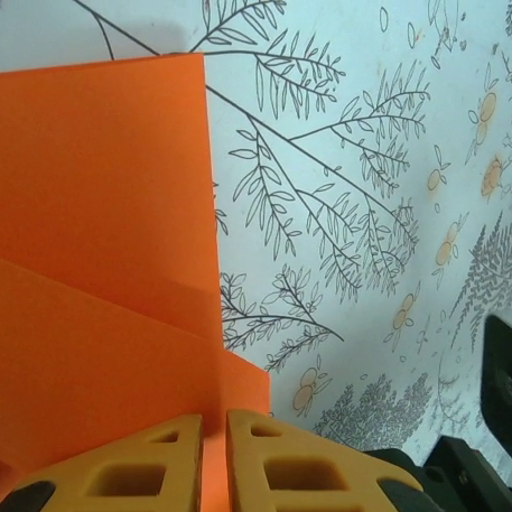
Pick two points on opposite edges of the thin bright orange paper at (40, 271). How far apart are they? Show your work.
True size ≈ 6.0 cm
Opposite edges: (19, 73), (60, 457)
Size in the image = √((60 - 19)² + (457 - 73)²) = 386 px
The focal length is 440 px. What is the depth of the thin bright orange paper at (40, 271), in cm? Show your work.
Depth = focal length × true size / size in the image = 440 × 6.0 / 386 = 6.8 cm
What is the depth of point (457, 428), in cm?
31.0
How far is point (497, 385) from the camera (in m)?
0.133
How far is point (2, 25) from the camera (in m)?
0.063
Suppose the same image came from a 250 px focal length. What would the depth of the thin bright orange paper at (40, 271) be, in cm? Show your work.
Depth = focal length × true size / size in the image = 250 × 6.0 / 386 = 3.9 cm
